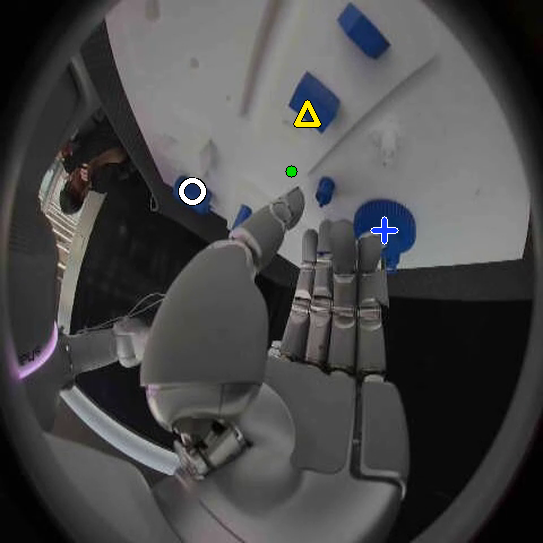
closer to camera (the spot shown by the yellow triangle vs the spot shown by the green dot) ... The spot shown by the yellow triangle
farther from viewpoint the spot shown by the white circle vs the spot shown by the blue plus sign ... The spot shown by the white circle
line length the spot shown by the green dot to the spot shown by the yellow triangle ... 6.8 cm
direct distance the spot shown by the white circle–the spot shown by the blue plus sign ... 25.0 cm
